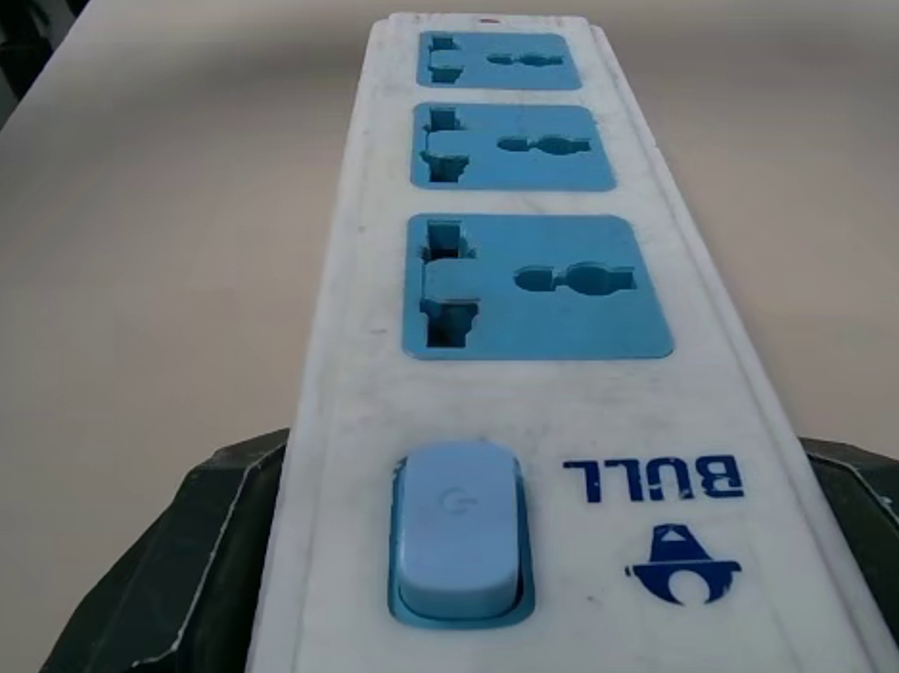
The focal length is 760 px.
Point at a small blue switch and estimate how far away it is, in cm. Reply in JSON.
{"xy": [457, 486], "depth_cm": 6.8}
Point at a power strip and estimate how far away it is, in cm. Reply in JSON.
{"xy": [560, 556], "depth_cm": 6.6}
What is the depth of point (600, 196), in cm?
11.1
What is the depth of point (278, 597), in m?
0.063
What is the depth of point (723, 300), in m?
0.096
